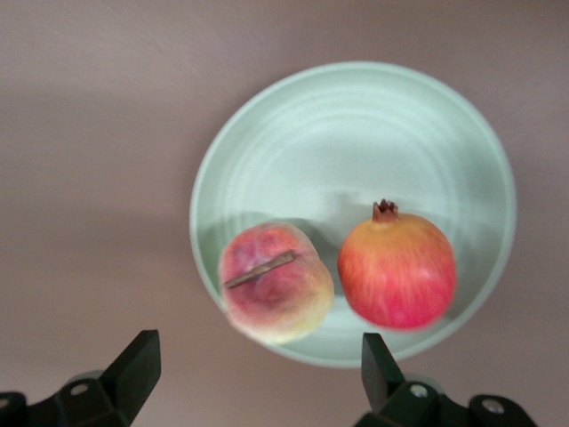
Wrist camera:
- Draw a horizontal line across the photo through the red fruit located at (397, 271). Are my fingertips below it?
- yes
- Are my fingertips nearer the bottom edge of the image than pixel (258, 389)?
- no
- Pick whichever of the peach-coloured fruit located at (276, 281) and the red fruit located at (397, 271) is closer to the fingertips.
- the peach-coloured fruit
